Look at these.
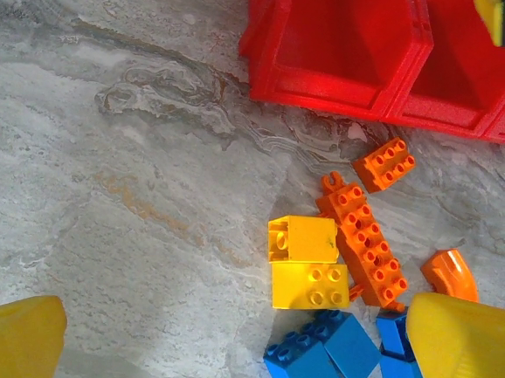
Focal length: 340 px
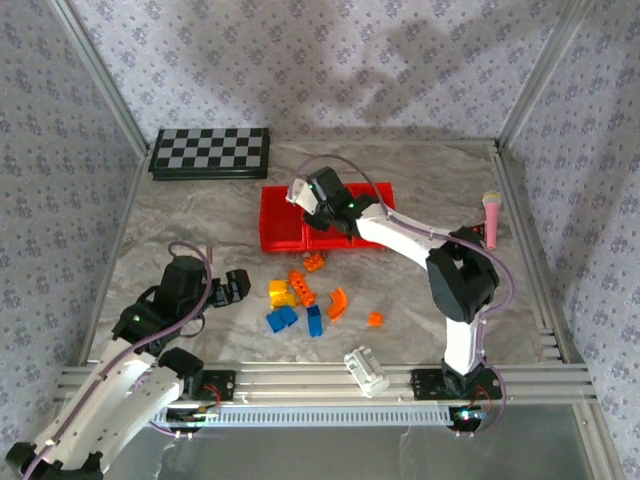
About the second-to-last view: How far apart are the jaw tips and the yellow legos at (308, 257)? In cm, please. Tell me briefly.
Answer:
Estimated at 15.2 cm.
